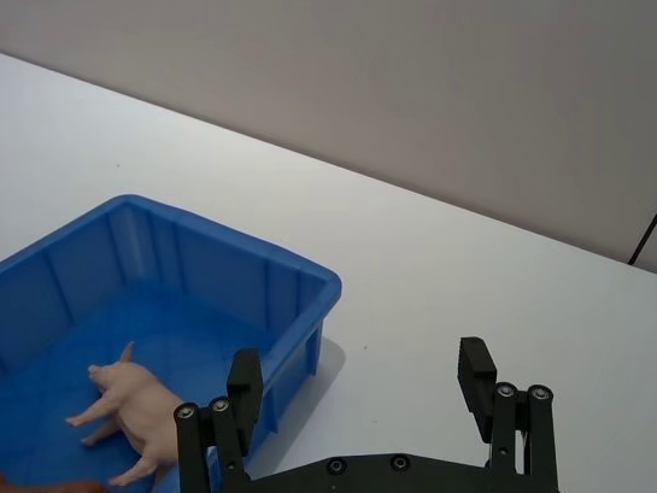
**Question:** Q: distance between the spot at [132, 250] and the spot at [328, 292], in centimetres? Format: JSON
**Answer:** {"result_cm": 16.0}

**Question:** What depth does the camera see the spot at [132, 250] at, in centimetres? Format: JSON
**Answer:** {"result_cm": 34.4}

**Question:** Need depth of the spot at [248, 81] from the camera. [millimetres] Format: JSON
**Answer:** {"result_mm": 557}

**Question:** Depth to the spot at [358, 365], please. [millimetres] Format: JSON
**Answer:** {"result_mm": 321}

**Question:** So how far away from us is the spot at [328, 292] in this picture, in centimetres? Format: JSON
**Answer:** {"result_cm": 27.1}

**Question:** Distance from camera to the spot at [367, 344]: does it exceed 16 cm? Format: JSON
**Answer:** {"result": true}

